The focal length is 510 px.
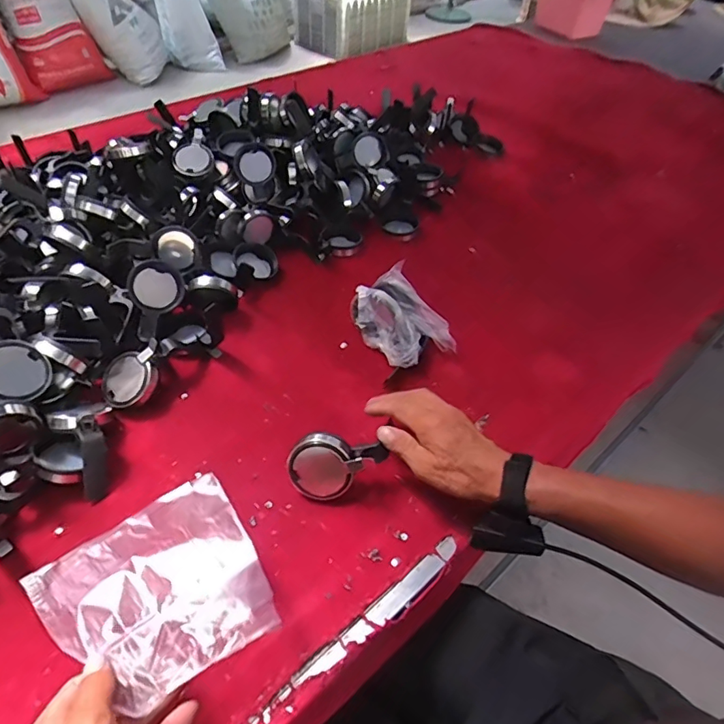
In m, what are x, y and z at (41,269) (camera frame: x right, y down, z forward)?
(-0.448, -0.130, 0.712)

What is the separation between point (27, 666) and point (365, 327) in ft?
1.71

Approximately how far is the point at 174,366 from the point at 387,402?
0.32m

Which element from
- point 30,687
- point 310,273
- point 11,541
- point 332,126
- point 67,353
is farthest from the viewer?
point 332,126

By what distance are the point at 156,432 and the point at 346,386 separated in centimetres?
24.2

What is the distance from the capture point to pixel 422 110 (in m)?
1.25

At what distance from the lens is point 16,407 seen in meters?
0.55

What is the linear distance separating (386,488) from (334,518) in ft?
0.22

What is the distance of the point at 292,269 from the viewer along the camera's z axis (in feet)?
2.83

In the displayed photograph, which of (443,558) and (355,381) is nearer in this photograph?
(443,558)

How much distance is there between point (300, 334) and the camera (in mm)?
762

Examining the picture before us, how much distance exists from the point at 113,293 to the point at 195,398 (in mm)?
186

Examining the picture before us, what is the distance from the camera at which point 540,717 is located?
0.50 metres

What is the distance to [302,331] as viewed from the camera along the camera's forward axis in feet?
2.51

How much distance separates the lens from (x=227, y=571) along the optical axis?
0.42m

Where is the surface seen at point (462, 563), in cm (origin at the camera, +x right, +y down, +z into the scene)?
(9.9, 19.8, 50.1)

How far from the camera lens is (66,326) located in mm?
656

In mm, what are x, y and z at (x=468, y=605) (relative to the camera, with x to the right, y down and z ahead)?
(120, 274, 573)

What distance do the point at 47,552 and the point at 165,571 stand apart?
0.17 m

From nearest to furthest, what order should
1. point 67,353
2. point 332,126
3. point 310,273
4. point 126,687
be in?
1. point 126,687
2. point 67,353
3. point 310,273
4. point 332,126

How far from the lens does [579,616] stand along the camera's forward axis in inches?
46.71

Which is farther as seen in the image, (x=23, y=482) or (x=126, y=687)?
(x=23, y=482)
